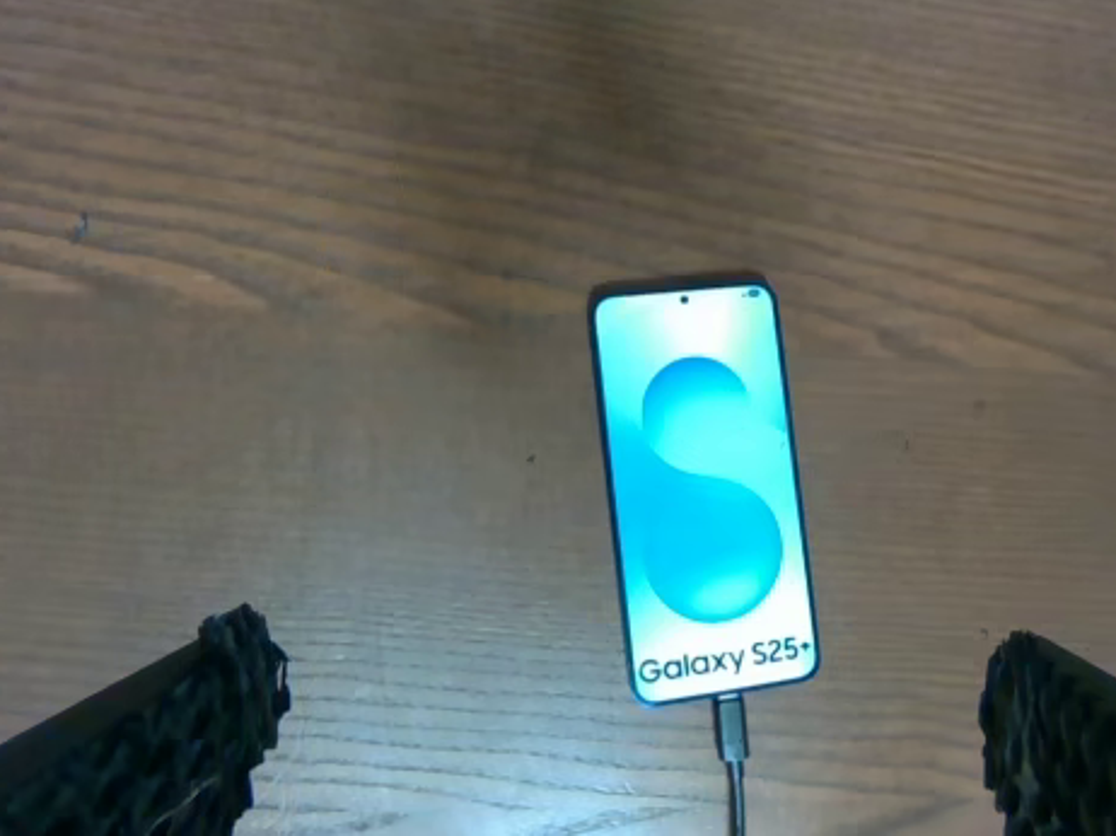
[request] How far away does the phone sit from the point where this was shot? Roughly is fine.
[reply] About 31 centimetres
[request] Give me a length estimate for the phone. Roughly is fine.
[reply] About 16 centimetres
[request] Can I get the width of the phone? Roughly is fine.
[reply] About 7 centimetres
